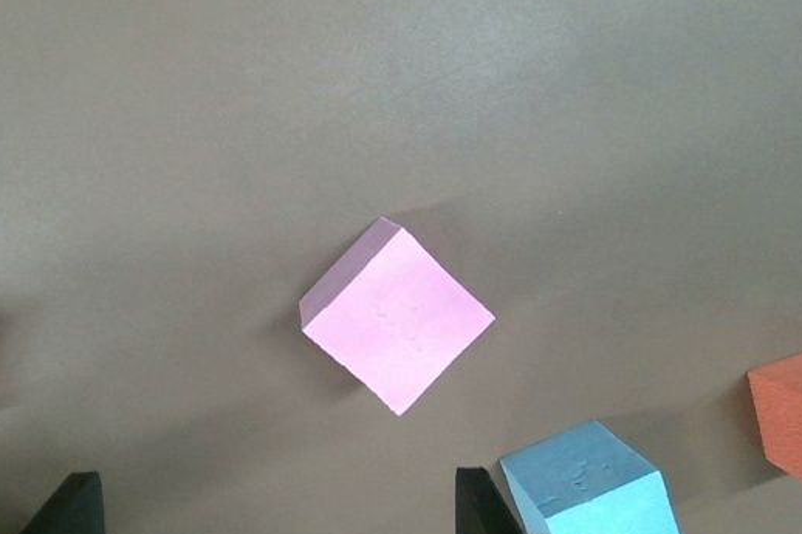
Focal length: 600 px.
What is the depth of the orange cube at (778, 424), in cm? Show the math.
True size: about 6.2 cm
Endpoints: (778, 361), (778, 466)
Size in the image = 466 - 361 = 105 px
Depth = focal length * true size / size in the image = 600 * 6.2 / 105 = 35.4 cm
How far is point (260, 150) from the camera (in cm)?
30.7
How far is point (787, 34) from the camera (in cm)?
31.5
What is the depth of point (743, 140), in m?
0.322
